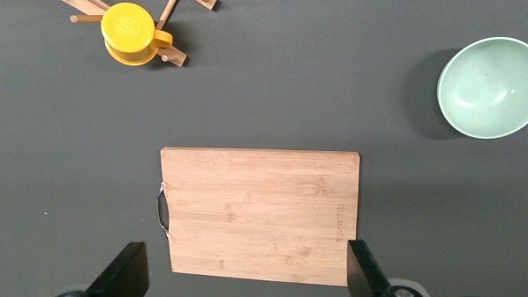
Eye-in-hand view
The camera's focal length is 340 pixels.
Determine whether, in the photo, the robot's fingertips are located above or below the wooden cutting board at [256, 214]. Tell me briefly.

The robot's fingertips appear below the wooden cutting board at [256, 214] in the photo.

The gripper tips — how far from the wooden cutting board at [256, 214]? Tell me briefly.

About 0.424m straight-line.

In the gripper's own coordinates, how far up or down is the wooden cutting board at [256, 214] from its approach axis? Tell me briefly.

You'd move 0.111m down.

